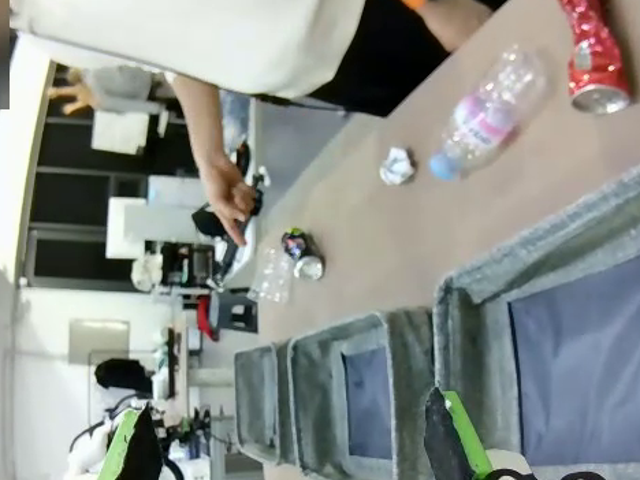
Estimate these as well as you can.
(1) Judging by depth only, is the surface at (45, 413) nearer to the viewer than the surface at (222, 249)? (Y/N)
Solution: N.
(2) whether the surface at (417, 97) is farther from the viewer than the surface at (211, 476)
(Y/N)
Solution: N.
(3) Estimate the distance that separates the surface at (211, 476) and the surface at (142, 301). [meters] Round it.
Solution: 3.7
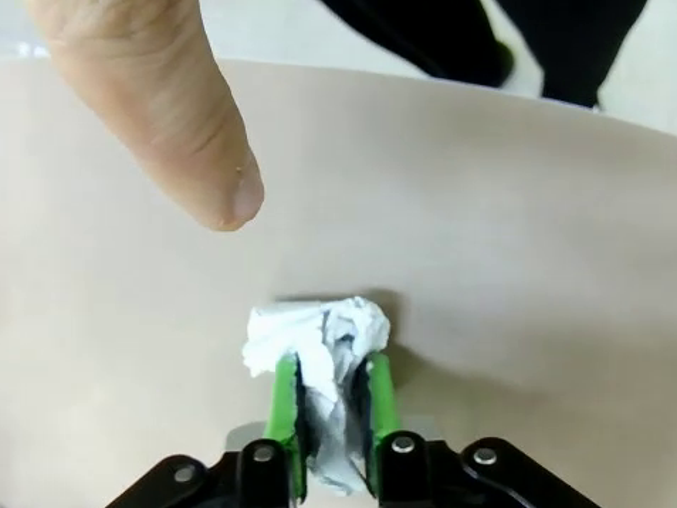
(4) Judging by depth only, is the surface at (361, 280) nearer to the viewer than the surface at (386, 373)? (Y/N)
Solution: N.
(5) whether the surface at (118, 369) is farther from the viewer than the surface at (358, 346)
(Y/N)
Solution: Y.
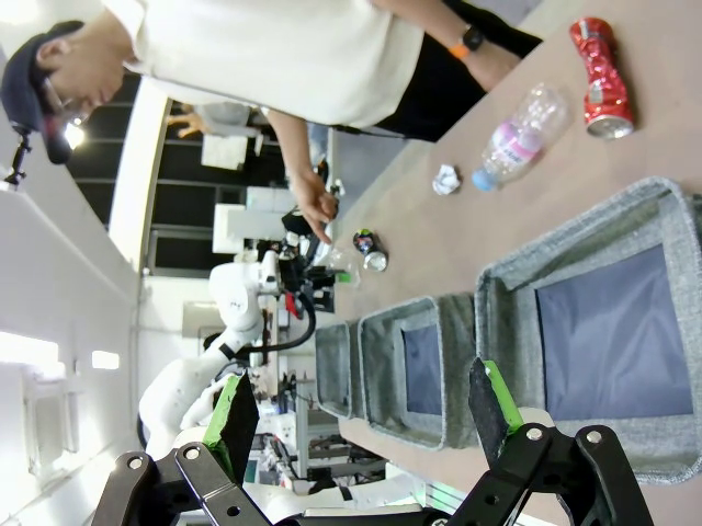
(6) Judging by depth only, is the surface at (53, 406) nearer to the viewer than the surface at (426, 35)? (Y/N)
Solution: N.
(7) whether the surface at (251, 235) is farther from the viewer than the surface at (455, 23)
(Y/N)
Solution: Y.
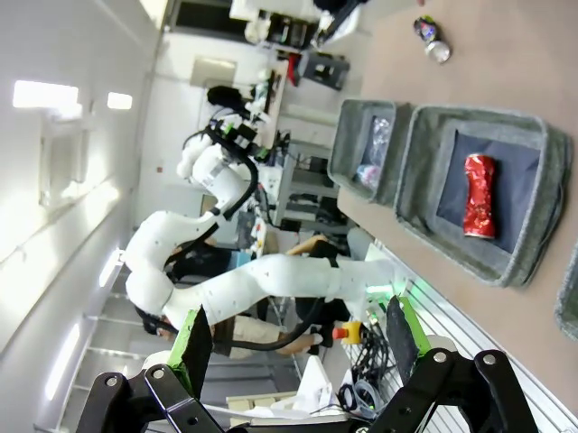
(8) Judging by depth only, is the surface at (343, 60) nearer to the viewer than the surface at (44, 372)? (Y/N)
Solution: N.
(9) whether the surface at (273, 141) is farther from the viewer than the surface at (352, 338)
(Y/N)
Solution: Y.
